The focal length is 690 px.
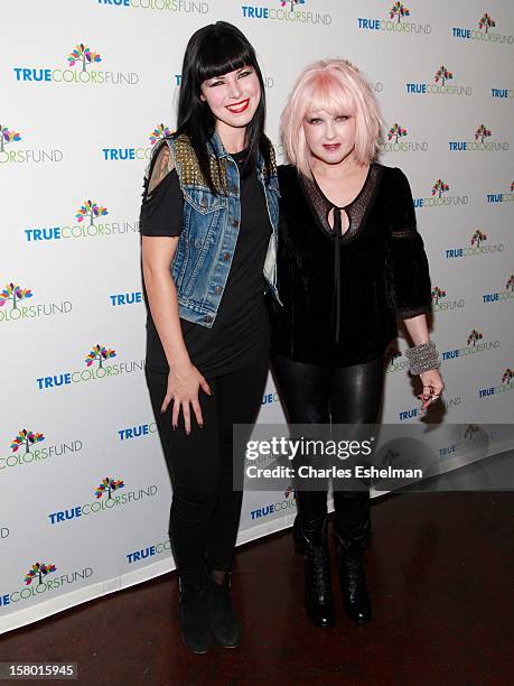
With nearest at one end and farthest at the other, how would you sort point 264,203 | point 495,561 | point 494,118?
point 264,203, point 495,561, point 494,118

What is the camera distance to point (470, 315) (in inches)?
121

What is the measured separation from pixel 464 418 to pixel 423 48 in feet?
5.23

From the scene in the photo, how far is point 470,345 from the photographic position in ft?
10.2

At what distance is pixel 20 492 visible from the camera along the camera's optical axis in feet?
7.02

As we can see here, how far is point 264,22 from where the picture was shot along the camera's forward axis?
2.25 meters

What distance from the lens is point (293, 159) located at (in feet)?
6.52

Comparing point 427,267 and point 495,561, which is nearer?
point 427,267

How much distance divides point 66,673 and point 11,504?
0.51 meters

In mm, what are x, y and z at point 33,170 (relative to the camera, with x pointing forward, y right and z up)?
(1946, -628, 482)

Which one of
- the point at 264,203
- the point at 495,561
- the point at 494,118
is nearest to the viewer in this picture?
the point at 264,203

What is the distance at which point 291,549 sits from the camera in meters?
2.61

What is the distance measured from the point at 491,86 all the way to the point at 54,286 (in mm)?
2008

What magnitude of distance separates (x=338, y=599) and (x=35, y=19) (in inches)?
77.3

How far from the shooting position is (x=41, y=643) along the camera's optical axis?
213 centimetres

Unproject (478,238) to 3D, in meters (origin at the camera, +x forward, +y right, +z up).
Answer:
(3.02, 0.97, 0.46)

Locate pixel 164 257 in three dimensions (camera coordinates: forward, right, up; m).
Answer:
(1.69, -0.23, 0.21)

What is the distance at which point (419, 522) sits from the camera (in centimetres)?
274

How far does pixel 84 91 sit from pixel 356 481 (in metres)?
1.41

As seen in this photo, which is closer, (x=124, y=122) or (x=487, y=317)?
(x=124, y=122)

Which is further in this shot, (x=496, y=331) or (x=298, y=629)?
(x=496, y=331)

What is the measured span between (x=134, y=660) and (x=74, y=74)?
1.69 meters

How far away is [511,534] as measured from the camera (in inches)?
104
